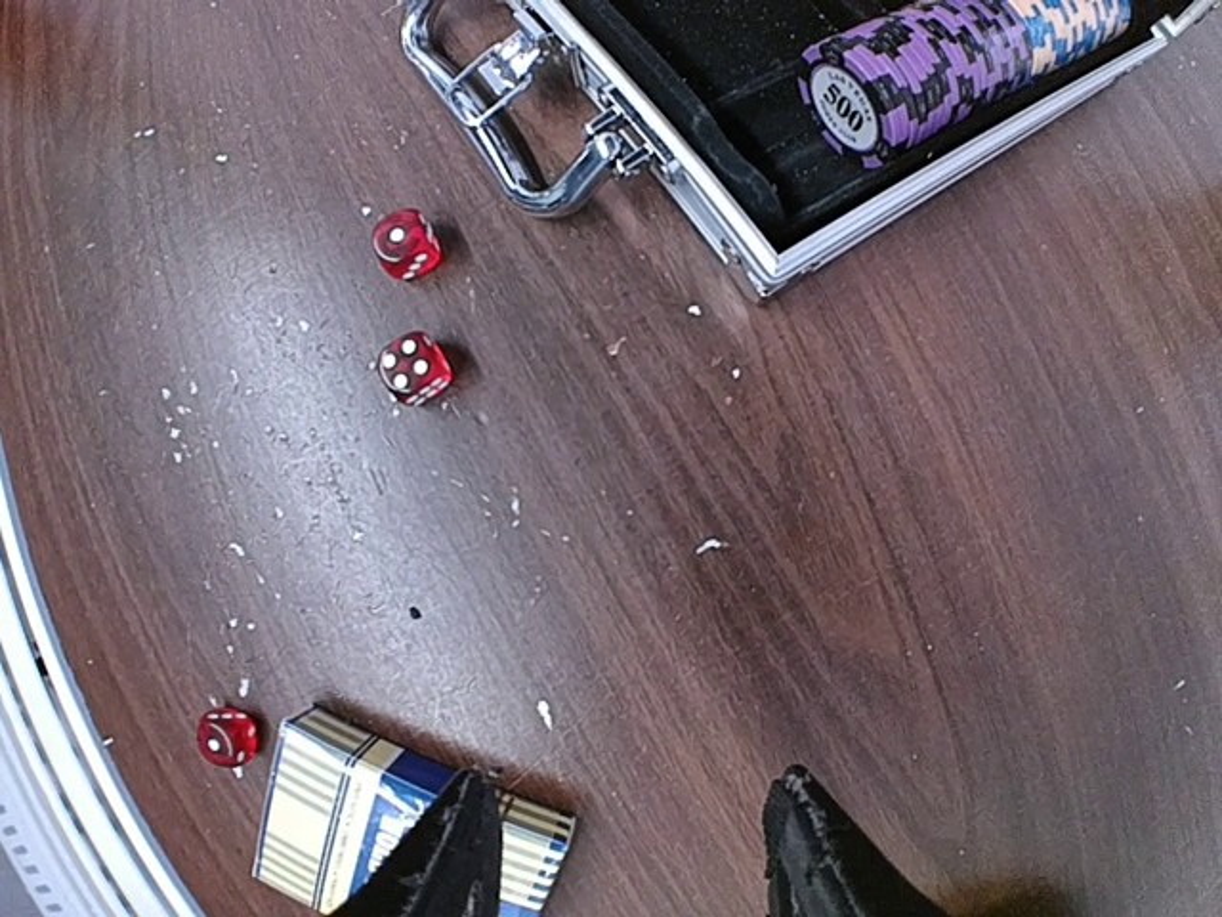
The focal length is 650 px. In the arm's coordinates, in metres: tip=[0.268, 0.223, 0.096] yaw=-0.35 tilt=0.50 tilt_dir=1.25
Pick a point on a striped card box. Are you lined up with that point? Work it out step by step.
Striped card box: at (346, 793)
Going straight down, the gripper lands at: (634, 672)
Gap right in the picture ≈ -0.083 m
Gap up in the picture ≈ -0.037 m
Picture right, in the arm's axes = (cos(yaw), sin(yaw)) = (cos(-0.35), sin(-0.35)) = (0.939, -0.343)
Picture up, in the arm's axes = (-sin(yaw), cos(yaw)) = (0.343, 0.939)
Move = gap right · picture right + gap up · picture up = -0.083 · (0.939, -0.343) + (-0.037) · (0.343, 0.939) = (-0.091, -0.006) m
Target = tip + move = (0.268, 0.223) + (-0.091, -0.006) = (0.177, 0.217) m
Length of the move = √((-0.091)² + (-0.006)²) = 0.091 m
Lined up (within 0.02 m)? 0.091 ≥ 0.02, so no
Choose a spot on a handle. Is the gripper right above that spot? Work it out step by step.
Handle: at (548, 201)
Going straight down, the gripper lands at: (634, 672)
Gap right in the picture ≈ -0.020 m
Gap up in the picture ≈ 0.132 m
Picture right, in the arm's axes = (cos(yaw), sin(yaw)) = (cos(-0.35), sin(-0.35)) = (0.939, -0.343)
Picture up, in the arm's axes = (-sin(yaw), cos(yaw)) = (0.343, 0.939)
Move = gap right · picture right + gap up · picture up = -0.020 · (0.939, -0.343) + 0.132 · (0.343, 0.939) = (0.026, 0.131) m
Target = tip + move = (0.268, 0.223) + (0.026, 0.131) = (0.294, 0.354) m
Length of the move = √(0.026² + 0.131²) = 0.134 m
Lined up (within 0.02 m)? 0.134 ≥ 0.02, so no
